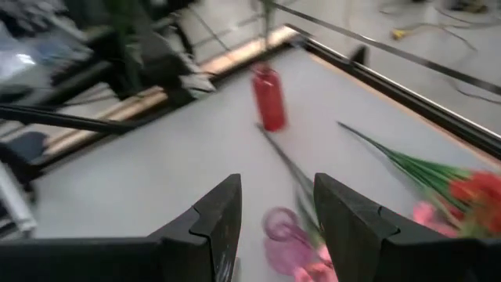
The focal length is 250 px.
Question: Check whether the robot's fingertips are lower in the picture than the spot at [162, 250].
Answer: no

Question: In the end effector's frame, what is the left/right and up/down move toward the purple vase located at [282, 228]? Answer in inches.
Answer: 0.8 right, then 4.9 down

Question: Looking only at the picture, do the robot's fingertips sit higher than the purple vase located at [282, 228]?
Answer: yes

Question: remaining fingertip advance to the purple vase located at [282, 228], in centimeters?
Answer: 12.6

